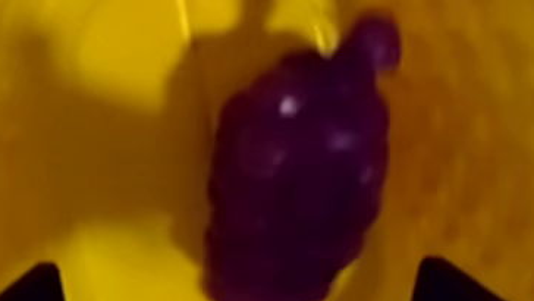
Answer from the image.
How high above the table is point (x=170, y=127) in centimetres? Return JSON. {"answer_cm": 0.0}
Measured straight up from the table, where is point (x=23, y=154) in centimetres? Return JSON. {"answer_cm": 2.1}
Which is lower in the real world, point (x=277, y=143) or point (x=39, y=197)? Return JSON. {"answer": "point (x=39, y=197)"}
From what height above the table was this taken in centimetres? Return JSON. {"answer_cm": 22.2}
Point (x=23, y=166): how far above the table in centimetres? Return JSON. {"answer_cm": 2.2}
